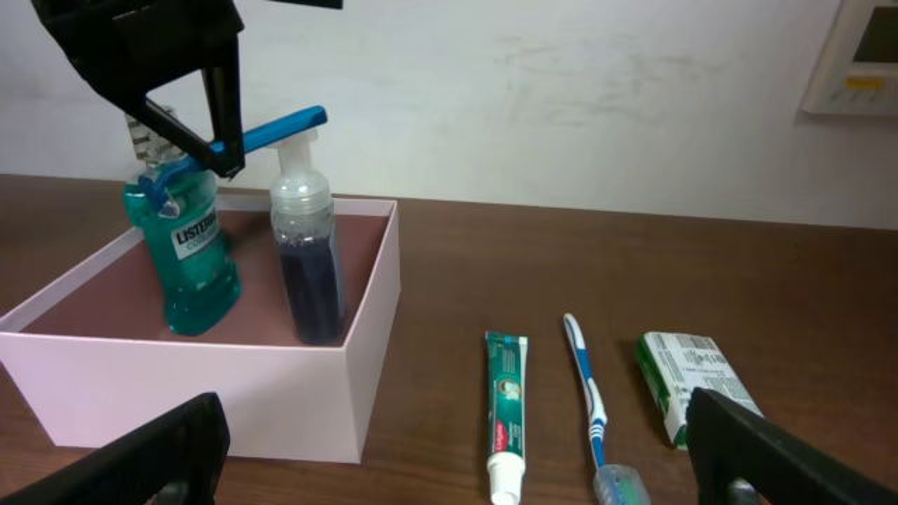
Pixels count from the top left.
To widen the gap between the teal Listerine mouthwash bottle at column 178, row 223 and the toothpaste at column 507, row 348, which way in the picture should the teal Listerine mouthwash bottle at column 178, row 223 be slid, left or right?
Left.
If a tool must reach the toothpaste from the side facing the teal Listerine mouthwash bottle at column 178, row 223, is that right or left, from the camera's view?
Left.
Scanning this photo from top to bottom, which do you reach first, the toothpaste or the teal Listerine mouthwash bottle at column 178, row 223?
The teal Listerine mouthwash bottle.
